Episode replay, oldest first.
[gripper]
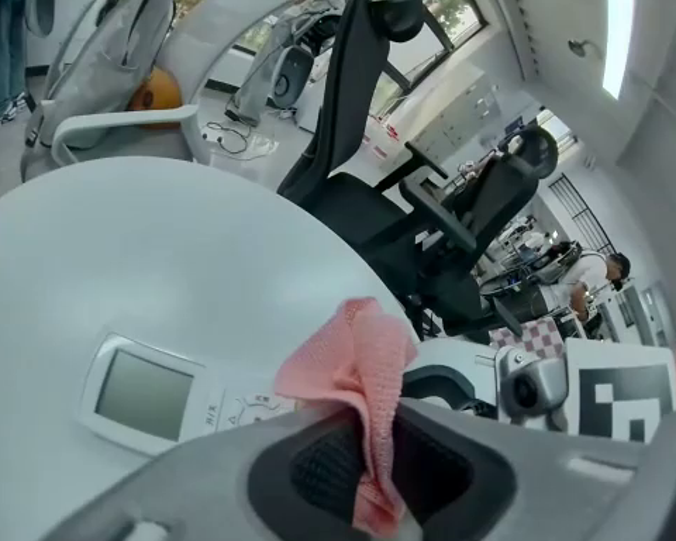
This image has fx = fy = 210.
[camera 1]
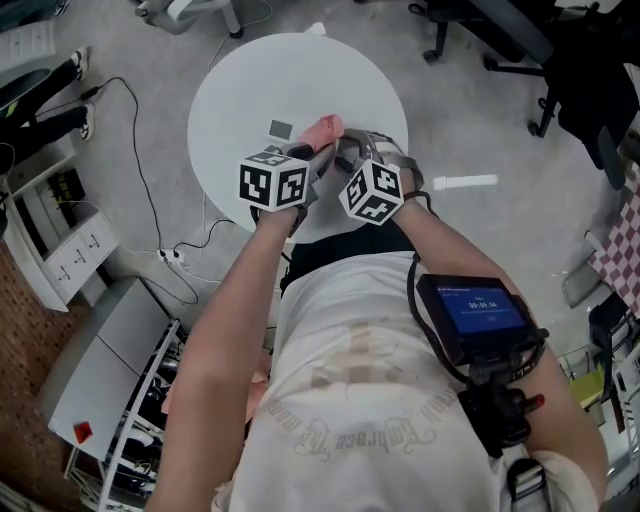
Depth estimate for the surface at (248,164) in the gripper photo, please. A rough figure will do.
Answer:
~1.37 meters.
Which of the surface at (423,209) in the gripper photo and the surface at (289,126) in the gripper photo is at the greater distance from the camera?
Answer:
The surface at (289,126) in the gripper photo.
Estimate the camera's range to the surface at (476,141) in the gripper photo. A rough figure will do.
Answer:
~2.52 meters.
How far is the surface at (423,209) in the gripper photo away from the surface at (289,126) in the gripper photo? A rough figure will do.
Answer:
~2.13 meters.
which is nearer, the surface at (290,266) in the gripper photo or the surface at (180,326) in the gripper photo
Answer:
The surface at (180,326) in the gripper photo.
